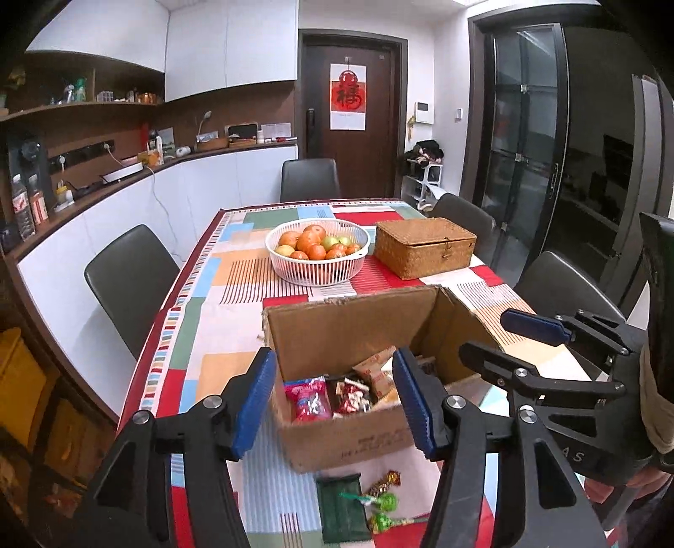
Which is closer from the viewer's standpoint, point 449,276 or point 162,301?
point 449,276

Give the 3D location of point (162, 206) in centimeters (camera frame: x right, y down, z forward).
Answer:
(-106.1, -49.3, 128.8)

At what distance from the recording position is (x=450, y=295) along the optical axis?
1.013 ft

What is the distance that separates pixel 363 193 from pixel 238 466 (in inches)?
100.34

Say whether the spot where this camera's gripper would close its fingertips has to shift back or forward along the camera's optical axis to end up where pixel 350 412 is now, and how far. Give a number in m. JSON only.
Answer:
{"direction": "forward", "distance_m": 0.159}

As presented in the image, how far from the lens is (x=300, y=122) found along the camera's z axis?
182.4 centimetres

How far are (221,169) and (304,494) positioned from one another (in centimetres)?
200.1

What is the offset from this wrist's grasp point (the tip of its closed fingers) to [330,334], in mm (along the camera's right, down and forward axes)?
(-4, 24, 189)

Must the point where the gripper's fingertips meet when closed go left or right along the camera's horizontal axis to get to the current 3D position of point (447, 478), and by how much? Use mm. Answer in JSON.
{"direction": "right", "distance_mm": 29}

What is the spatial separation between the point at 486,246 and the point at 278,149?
173.0 centimetres

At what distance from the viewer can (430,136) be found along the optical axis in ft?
6.651

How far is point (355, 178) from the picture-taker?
238.0 centimetres

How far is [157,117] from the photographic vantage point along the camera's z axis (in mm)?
1473

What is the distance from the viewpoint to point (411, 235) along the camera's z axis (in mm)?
595

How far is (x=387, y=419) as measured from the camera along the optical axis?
192 mm

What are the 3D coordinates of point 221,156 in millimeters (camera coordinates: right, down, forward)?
(-834, -965, 1617)

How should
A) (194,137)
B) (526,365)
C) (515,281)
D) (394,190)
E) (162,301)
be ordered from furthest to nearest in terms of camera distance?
(394,190) → (194,137) → (515,281) → (162,301) → (526,365)

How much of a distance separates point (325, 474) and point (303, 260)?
396 millimetres

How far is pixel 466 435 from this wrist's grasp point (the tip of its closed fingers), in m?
0.081

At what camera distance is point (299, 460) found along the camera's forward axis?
0.707 ft

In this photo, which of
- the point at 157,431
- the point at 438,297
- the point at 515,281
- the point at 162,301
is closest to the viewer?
the point at 157,431

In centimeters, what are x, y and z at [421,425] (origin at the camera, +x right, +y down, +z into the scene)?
(2.9, 4.7, 7.5)

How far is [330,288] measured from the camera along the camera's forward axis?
0.572 metres

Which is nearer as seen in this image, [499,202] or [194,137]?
[499,202]

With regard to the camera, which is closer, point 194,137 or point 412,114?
point 194,137

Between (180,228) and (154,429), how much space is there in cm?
188.6

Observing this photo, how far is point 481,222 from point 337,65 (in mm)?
2049
